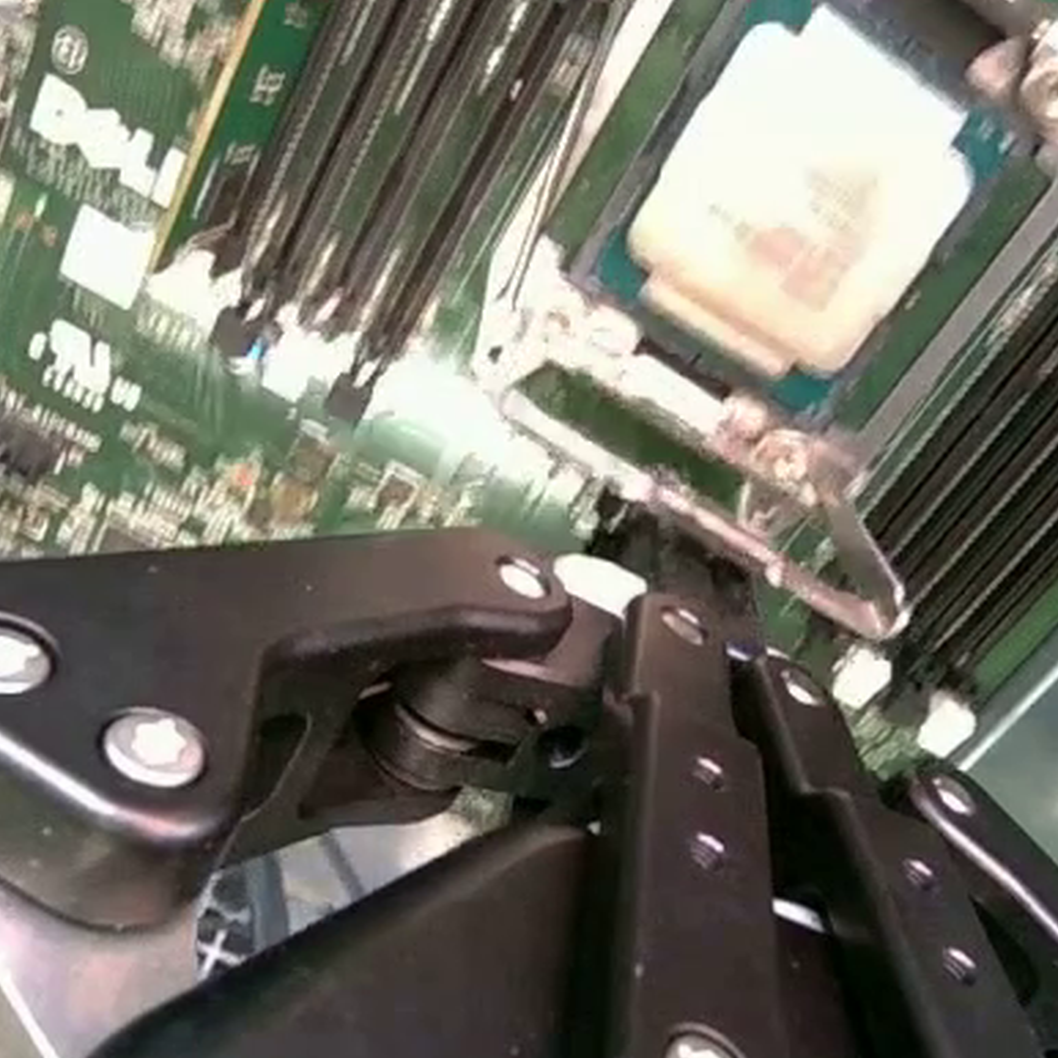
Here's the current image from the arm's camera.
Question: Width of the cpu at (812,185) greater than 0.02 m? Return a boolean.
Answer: true

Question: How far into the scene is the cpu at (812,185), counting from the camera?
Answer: approximately 169 mm

